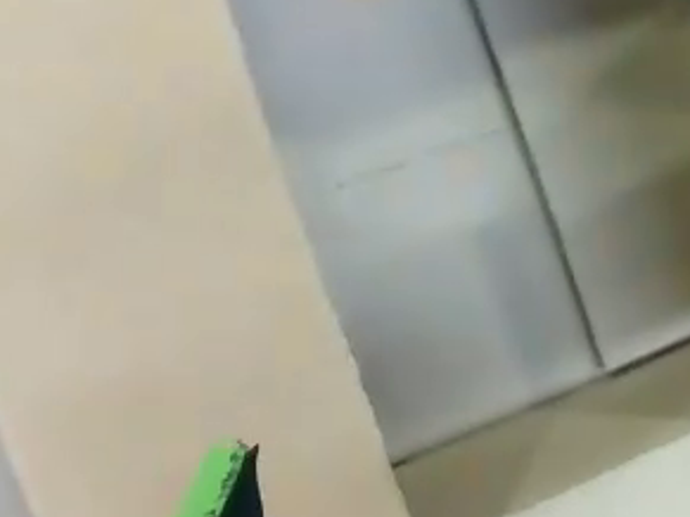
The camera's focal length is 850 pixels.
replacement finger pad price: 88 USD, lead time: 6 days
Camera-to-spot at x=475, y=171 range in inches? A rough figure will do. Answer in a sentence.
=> The spot at x=475, y=171 appears at a camera distance of 15 inches.
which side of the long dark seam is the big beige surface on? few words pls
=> left of the seam
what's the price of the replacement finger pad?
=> The replacement finger pad costs 88 USD.
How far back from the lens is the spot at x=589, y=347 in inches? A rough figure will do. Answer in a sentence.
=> The spot at x=589, y=347 lies at roughly 15 inches from the camera.
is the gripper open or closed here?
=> Can't tell, since only one fingertip is in view.
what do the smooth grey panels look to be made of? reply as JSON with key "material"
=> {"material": "metal"}
